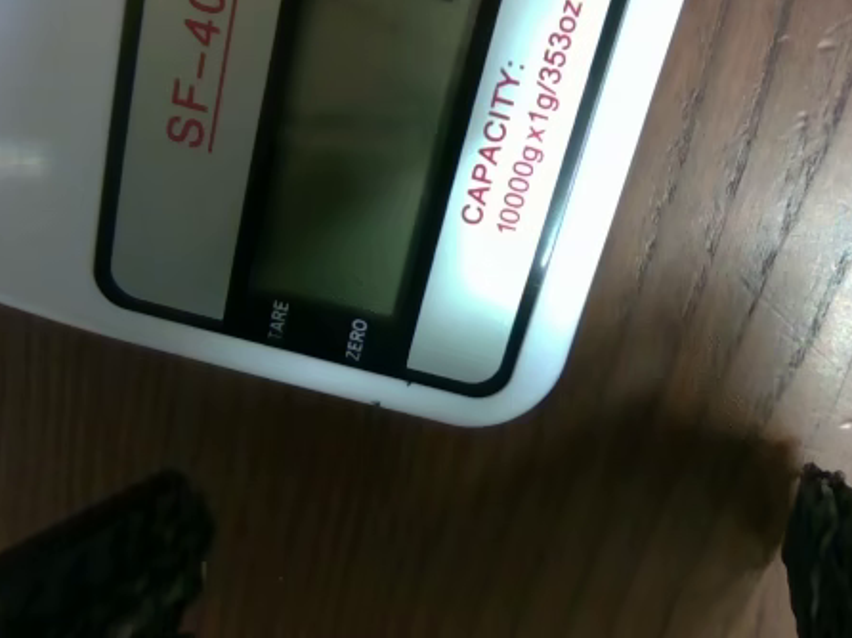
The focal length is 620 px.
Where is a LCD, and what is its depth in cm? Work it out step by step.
Pixel: (390, 4)
Endpoints: (283, 101), (442, 136)
Size in pixels = √((442 − 283)² + (136 − 101)²) = 163 px
Real size ≈ 2.0 cm
Depth = focal length × real size / size in pixels = 620 × 2.0 / 163 = 7.6 cm
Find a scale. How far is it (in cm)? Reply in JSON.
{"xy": [258, 157], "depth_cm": 7.7}
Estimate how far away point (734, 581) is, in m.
0.106
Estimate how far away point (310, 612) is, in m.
0.116
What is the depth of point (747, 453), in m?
0.101
